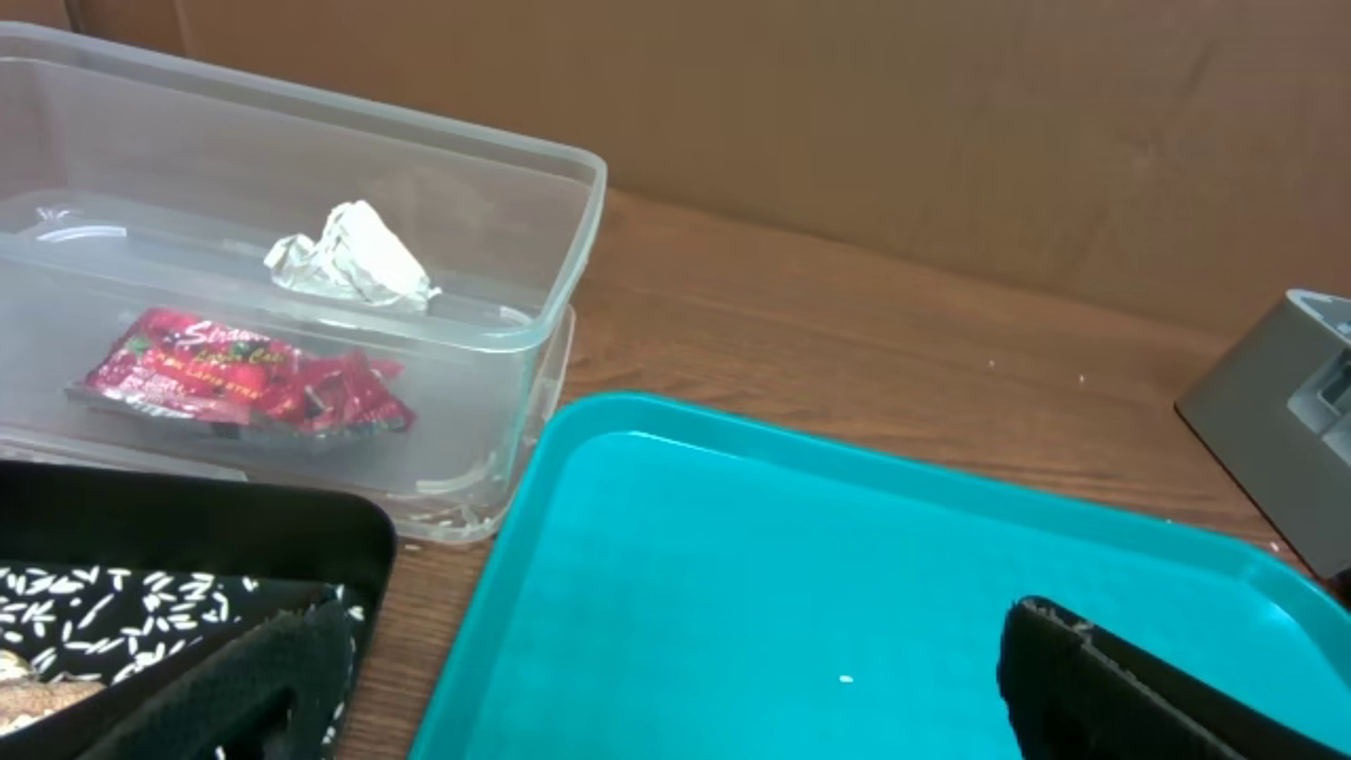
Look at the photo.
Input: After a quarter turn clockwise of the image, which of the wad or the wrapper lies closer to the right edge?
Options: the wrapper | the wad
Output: the wad
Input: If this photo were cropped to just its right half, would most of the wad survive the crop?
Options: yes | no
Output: no
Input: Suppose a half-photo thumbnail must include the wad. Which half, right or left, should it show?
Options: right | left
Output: left
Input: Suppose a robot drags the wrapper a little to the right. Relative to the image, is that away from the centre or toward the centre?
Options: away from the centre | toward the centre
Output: toward the centre
